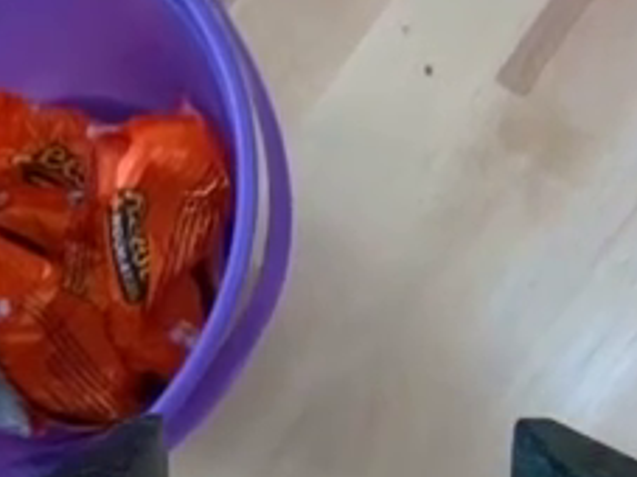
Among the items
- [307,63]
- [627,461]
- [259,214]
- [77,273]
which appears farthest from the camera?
[307,63]

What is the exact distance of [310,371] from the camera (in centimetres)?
29.7

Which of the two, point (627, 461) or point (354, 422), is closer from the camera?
point (627, 461)

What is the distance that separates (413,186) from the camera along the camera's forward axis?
304 mm

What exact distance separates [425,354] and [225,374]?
0.112m

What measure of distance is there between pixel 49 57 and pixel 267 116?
4.20 inches

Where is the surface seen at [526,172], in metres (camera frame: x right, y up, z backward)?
(0.067, 0.021, -0.303)

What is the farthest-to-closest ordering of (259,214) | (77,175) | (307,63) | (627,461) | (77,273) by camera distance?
(307,63), (77,175), (77,273), (259,214), (627,461)

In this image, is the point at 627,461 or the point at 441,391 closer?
the point at 627,461

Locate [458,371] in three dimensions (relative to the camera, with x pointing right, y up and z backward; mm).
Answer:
(45, -43, -295)

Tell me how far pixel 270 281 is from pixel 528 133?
136 mm

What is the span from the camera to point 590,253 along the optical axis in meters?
0.298

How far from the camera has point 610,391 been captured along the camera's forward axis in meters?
0.292

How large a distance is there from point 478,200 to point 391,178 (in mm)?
29

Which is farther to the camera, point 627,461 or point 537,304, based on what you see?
point 537,304

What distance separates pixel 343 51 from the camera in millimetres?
312

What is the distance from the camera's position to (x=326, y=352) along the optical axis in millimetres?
298

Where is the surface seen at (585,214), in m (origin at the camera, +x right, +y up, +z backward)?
(0.085, 0.007, -0.300)

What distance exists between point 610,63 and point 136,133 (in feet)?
0.522

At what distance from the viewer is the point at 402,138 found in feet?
1.006

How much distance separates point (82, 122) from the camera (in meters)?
0.292

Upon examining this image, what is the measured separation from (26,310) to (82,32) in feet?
0.267

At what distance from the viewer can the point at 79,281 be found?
0.253m
